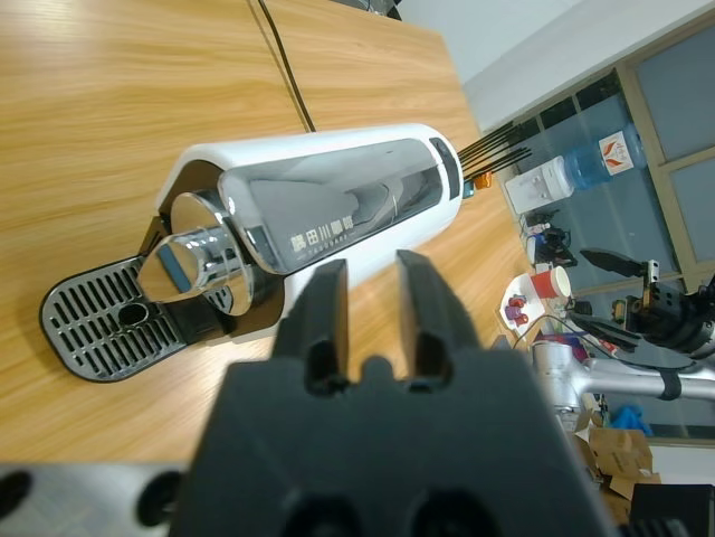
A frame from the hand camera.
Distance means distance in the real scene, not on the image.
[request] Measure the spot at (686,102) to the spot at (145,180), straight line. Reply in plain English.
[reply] Straight line: 269.5 cm.
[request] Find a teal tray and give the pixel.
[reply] I can't find the teal tray in this picture.
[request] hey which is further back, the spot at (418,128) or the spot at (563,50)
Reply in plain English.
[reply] The spot at (563,50), by depth.
